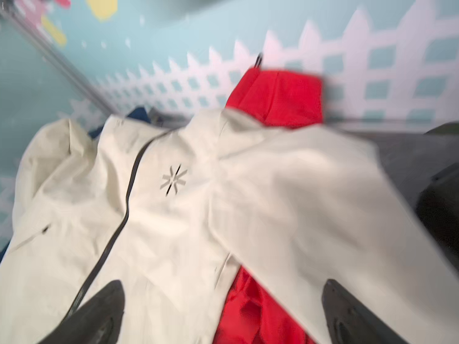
To head to the beige garment seen at <287, 202>, should the red garment seen at <260, 340> move down or up in the image? up
I'm trying to figure out the layout here. Is the red garment seen at <260, 340> on the left or the right of the black zipper seen at <98, 266> in the photo? right
Can you tell if the beige garment seen at <287, 202> is to the left of your hand? no
